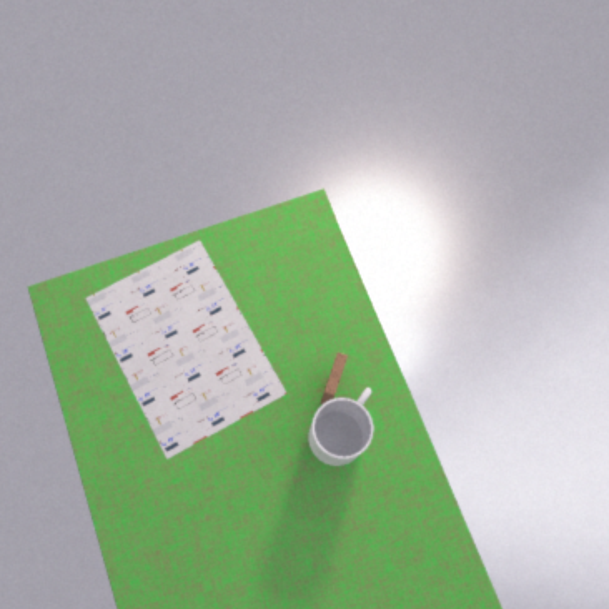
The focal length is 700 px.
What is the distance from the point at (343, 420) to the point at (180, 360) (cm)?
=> 27.3 cm
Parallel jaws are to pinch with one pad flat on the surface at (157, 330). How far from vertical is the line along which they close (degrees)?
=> 0°
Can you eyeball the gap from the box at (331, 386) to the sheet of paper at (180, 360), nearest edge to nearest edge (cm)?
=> 5.4 cm
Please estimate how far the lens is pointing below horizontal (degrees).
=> 71°
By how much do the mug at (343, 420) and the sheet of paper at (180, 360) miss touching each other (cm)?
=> 6.0 cm
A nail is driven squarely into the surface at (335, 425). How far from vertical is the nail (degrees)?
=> 0°
